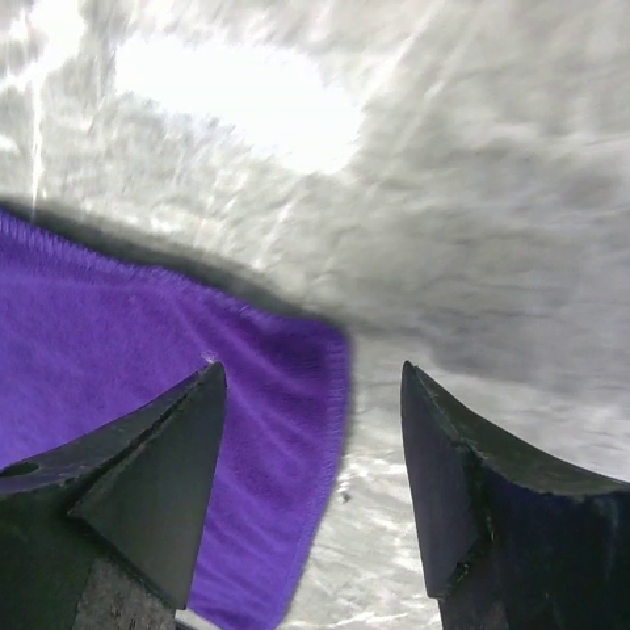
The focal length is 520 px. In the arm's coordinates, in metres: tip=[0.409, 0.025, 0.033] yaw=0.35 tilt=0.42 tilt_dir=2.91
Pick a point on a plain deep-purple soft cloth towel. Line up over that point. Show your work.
Plain deep-purple soft cloth towel: pixel (37, 337)
Spot straight below the gripper: (335, 335)
Gap right in the picture ≈ -0.142 m
Gap up in the picture ≈ -0.042 m
Picture right, in the arm's axes = (cos(yaw), sin(yaw)) = (cos(0.35), sin(0.35)) = (0.939, 0.343)
Picture up, in the arm's axes = (-sin(yaw), cos(yaw)) = (-0.343, 0.939)
Move = gap right × picture right + gap up × picture up = -0.142 × (0.939, 0.343) + (-0.042) × (-0.343, 0.939) = (-0.119, -0.088) m
Goal = tip + move = (0.409, 0.025) + (-0.119, -0.088) = (0.290, -0.063) m
Length of the move = √((-0.119)² + (-0.088)²) = 0.148 m
Lined up to begin with (within 0.02 m)? 0.148 ≥ 0.02, so no
